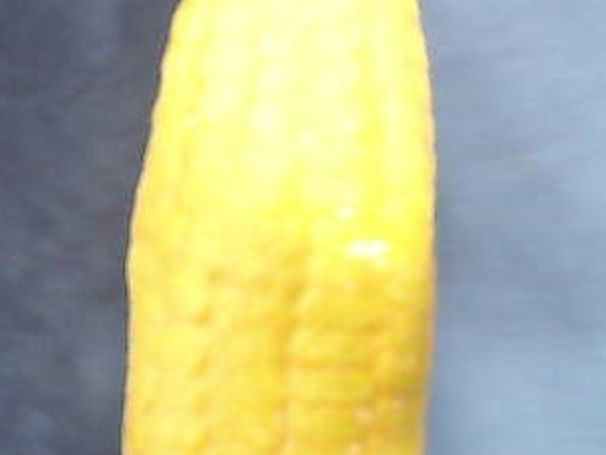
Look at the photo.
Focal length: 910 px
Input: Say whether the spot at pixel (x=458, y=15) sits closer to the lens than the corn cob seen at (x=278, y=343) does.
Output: No.
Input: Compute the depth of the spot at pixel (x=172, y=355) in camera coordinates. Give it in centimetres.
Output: Roughly 9.9 cm from the viewpoint.
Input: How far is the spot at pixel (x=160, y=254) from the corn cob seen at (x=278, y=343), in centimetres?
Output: Looks like 1.7 cm.
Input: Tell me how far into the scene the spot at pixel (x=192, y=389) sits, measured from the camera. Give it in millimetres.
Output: About 97 mm.
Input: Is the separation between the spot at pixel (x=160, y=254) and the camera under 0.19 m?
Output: Yes.
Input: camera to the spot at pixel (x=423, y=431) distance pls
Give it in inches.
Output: The spot at pixel (x=423, y=431) sits about 4.1 in away.
